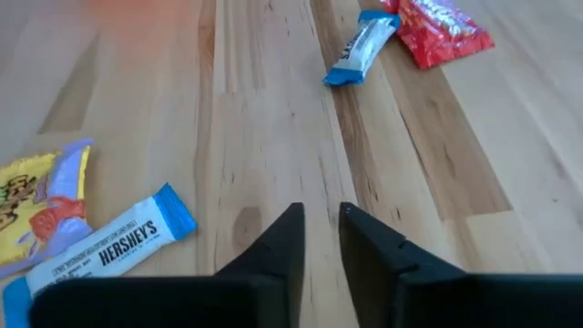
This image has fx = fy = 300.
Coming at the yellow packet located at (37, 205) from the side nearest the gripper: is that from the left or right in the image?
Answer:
Right
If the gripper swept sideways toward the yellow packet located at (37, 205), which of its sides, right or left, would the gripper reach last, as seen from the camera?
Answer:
Left
